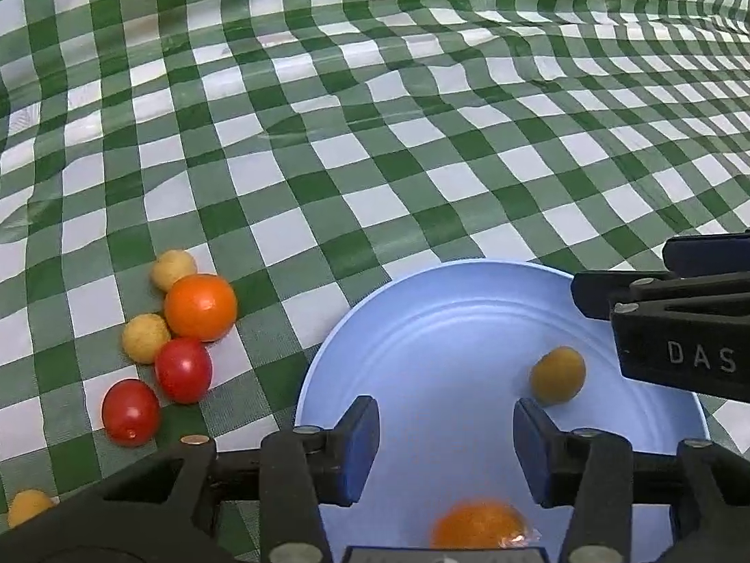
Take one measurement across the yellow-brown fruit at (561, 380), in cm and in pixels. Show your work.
True size ≈ 2.6 cm
Opposite edges: (540, 359), (575, 395)
Size in the image = √((575 − 540)² + (395 − 359)²) = 50 px
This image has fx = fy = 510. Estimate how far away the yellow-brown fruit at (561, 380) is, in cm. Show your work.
Distance from the camera = focal length × true size ÷ size in the image = 510 × 2.6 ÷ 50 = 26.5 cm
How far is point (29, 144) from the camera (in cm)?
29.2
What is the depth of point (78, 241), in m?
0.255
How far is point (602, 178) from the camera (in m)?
0.383
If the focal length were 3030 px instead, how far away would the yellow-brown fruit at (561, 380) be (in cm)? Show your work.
Distance from the camera = focal length × true size ÷ size in the image = 3030 × 2.6 ÷ 50 = 157.6 cm
